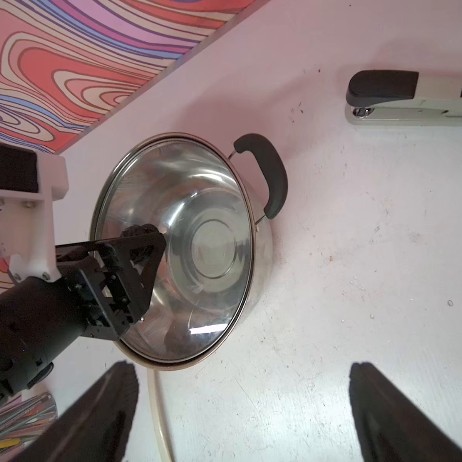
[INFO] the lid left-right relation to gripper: left
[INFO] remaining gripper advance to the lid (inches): 12.8
